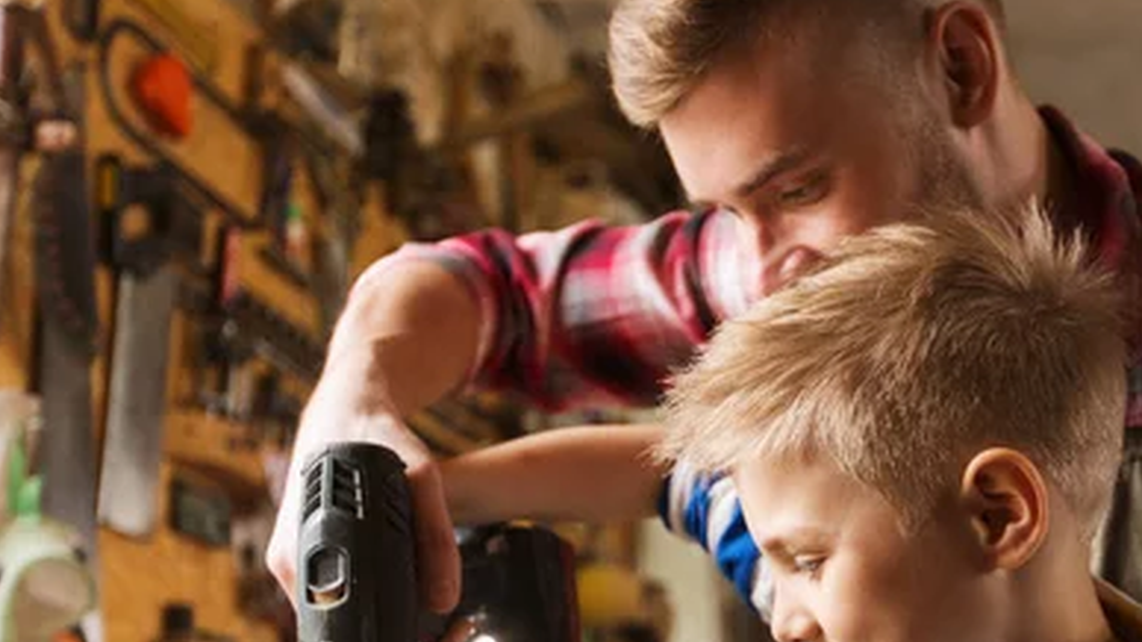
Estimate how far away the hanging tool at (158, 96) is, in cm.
239.8
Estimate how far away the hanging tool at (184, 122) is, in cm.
257.4
